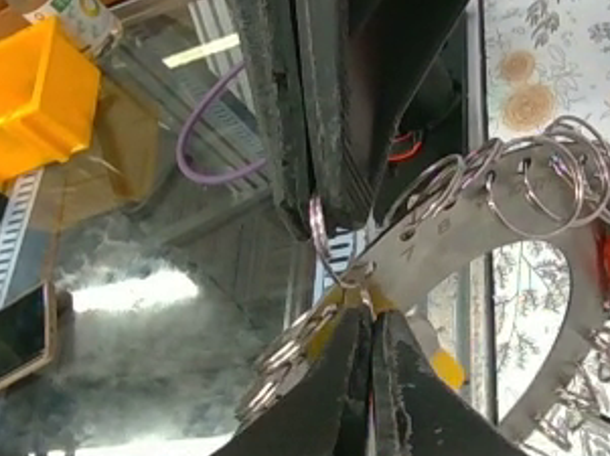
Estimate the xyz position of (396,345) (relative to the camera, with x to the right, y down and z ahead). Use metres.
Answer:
(0.014, 0.018, 0.120)

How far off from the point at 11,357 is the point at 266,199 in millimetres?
258

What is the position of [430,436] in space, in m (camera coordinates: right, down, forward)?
(0.014, 0.023, 0.085)

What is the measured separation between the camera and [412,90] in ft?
0.550

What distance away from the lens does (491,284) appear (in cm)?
50.9

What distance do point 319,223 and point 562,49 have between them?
474mm

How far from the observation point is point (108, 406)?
630mm

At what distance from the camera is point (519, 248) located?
0.509 m

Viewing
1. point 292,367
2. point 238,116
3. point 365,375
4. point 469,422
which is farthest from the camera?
point 238,116

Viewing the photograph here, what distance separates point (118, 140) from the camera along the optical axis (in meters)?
0.787

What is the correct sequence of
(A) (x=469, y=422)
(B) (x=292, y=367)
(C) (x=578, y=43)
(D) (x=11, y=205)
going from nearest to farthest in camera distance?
1. (A) (x=469, y=422)
2. (B) (x=292, y=367)
3. (C) (x=578, y=43)
4. (D) (x=11, y=205)

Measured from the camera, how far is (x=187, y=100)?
763 mm

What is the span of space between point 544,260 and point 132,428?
0.328 metres

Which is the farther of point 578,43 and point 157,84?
point 157,84

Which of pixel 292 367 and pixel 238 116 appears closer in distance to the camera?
pixel 292 367

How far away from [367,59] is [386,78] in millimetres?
11

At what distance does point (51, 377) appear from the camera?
67.8 cm

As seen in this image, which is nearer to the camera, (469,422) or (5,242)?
(469,422)

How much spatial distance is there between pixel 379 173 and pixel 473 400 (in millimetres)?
351

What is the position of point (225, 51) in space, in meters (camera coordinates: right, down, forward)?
(-0.074, -0.168, 0.767)

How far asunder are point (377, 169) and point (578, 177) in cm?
4.7

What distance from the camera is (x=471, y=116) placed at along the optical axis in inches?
22.72

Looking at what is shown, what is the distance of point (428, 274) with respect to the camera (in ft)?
0.531
